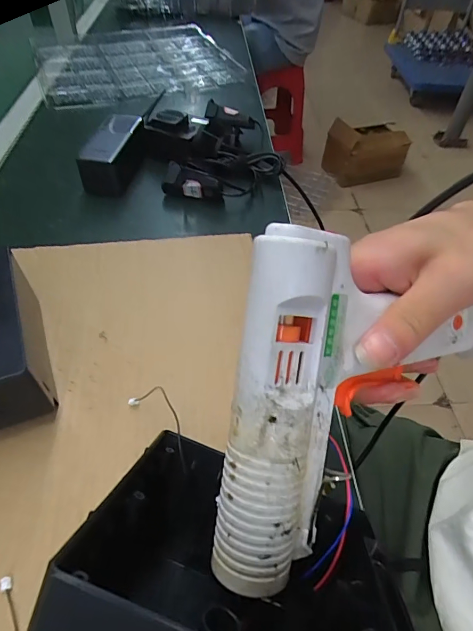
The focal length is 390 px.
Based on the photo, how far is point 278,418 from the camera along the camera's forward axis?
0.567ft

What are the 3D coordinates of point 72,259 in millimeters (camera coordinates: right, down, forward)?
(-181, -61, 435)

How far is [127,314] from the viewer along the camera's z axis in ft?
1.285

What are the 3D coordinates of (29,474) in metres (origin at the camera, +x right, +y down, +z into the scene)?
(-0.149, 0.114, 0.284)

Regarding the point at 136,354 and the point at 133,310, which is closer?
the point at 136,354

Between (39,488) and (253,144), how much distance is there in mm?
576

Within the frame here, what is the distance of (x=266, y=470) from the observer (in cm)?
17.6

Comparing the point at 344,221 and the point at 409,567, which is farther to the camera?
the point at 344,221

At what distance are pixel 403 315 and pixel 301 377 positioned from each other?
2.33 inches

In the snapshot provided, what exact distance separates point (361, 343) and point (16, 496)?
0.255 metres

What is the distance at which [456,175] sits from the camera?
220.3 cm

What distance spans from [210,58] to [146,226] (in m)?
0.599

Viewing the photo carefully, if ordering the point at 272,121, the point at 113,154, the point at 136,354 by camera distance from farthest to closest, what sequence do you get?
the point at 272,121
the point at 113,154
the point at 136,354

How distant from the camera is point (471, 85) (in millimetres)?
1976

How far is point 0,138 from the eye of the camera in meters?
0.608

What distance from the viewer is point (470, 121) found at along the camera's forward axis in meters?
2.108

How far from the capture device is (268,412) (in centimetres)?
17.3

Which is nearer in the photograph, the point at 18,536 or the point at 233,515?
the point at 233,515

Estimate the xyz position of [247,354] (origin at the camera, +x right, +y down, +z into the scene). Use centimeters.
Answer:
(0.5, 1.8, 17.9)

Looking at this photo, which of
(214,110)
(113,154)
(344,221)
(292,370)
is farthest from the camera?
(344,221)

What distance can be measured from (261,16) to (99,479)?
6.134 ft

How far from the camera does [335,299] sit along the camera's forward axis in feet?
0.613

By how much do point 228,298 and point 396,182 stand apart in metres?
1.923
